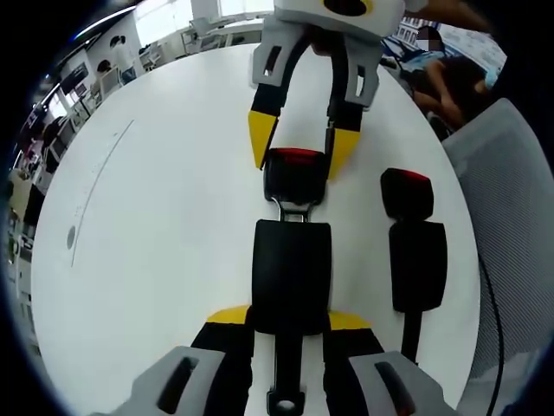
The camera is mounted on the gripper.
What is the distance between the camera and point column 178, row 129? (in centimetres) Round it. 20 cm.
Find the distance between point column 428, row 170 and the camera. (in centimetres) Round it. 18 cm.
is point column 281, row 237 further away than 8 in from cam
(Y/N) N.
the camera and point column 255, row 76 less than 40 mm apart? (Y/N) N.
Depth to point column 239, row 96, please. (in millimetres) 221 mm.
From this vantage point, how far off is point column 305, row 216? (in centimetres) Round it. 15 cm.
